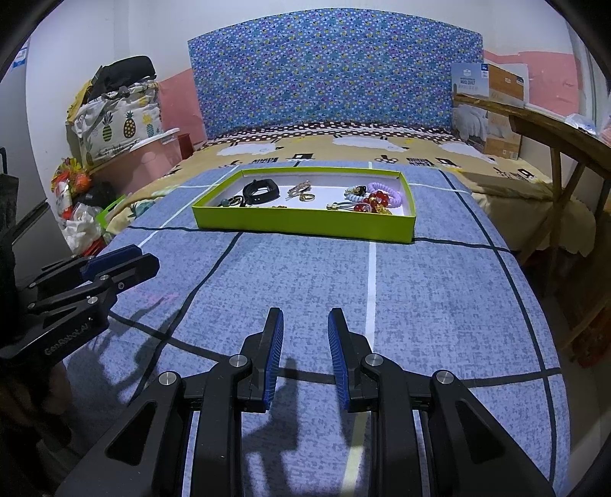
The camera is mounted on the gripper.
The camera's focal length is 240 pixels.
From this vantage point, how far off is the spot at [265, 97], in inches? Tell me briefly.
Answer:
The depth of the spot at [265, 97] is 48.5 in.
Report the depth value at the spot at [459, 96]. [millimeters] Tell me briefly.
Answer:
Looking through the camera, the spot at [459, 96] is about 412 mm away.
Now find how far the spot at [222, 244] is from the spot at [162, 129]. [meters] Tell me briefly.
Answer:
Straight-line distance, the spot at [162, 129] to the spot at [222, 244]: 1.225 m.
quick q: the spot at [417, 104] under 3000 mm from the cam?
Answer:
yes
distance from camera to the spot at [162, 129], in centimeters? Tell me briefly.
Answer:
The distance between the lens and the spot at [162, 129] is 100.2 cm.
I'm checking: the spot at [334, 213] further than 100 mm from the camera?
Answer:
yes
